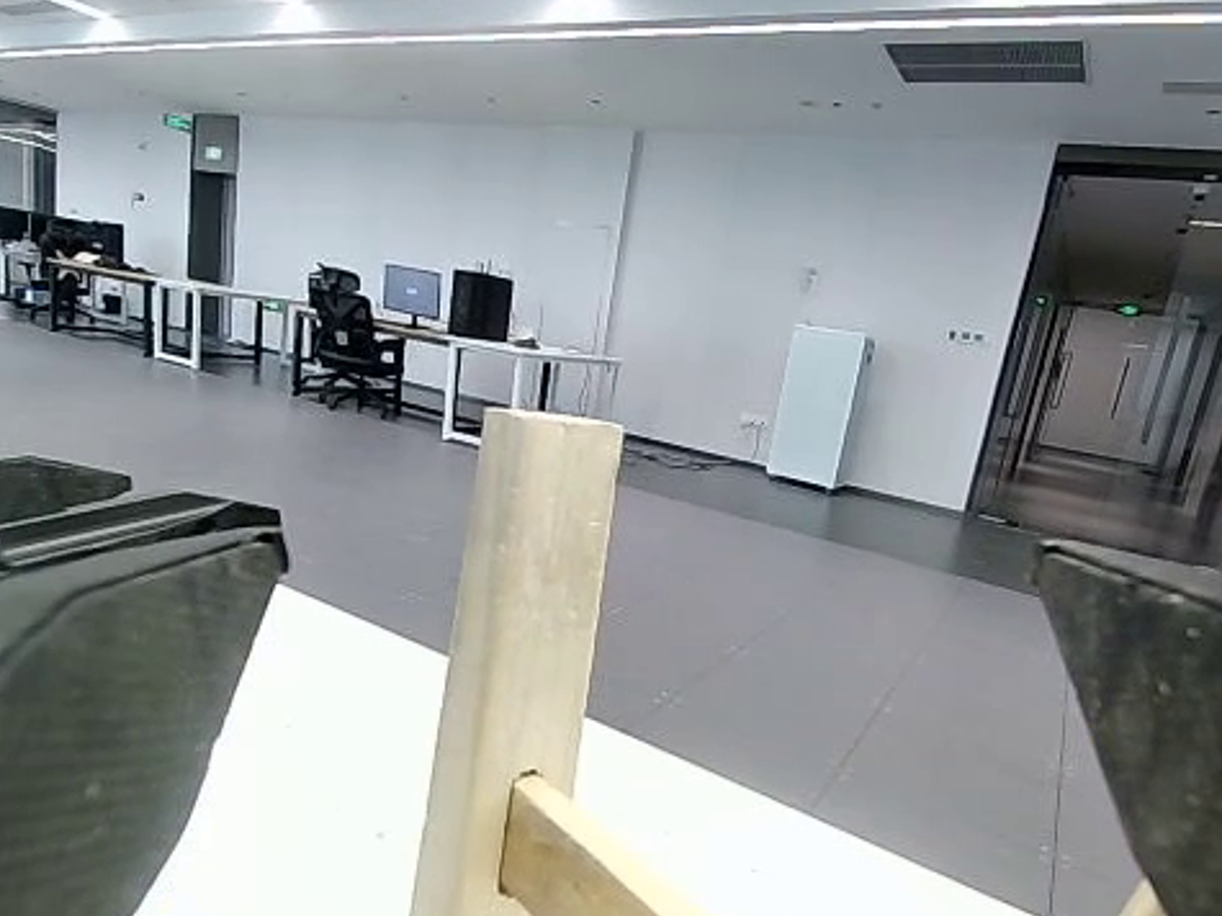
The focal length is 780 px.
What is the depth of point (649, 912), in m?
0.159
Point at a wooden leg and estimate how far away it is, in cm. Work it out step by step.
Location: (541, 523)
Endpoints: (438, 741), (576, 761)
Size in the image = √((576 − 438)² + (761 − 741)²) = 139 px
Actual size ≈ 3.6 cm
Depth = focal length × actual size / size in the image = 780 × 3.6 / 139 = 20.2 cm
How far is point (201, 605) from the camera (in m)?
0.078
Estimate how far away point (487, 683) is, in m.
0.184
